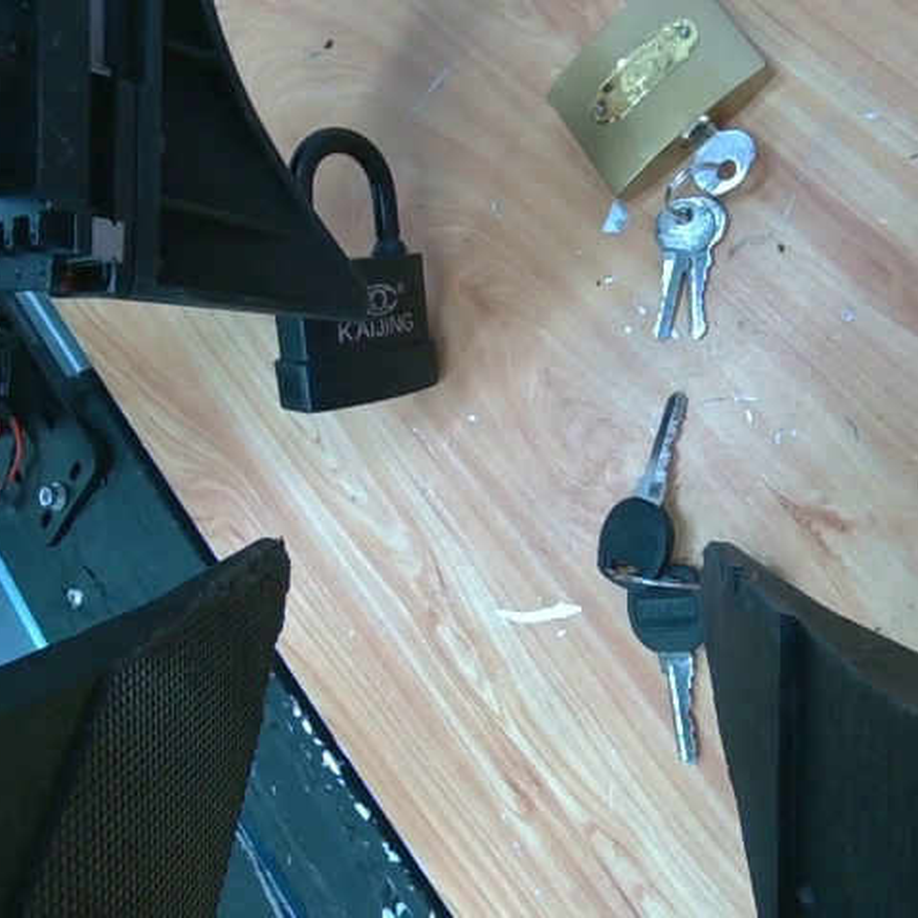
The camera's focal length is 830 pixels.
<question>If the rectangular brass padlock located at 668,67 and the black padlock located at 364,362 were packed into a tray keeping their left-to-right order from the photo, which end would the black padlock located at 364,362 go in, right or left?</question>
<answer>left</answer>
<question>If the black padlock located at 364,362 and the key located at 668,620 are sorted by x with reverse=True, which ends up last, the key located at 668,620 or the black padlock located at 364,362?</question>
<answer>the black padlock</answer>
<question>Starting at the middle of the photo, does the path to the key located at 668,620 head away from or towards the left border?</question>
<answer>away from</answer>
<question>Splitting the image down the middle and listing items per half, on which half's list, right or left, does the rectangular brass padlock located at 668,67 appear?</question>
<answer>right</answer>
